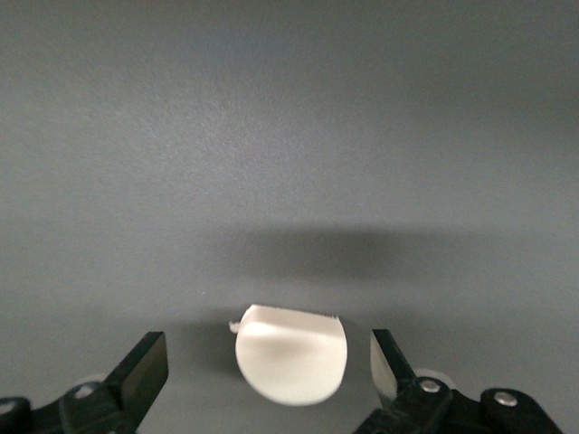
For the fingertips to be even with the bun, the arm must advance one inch.
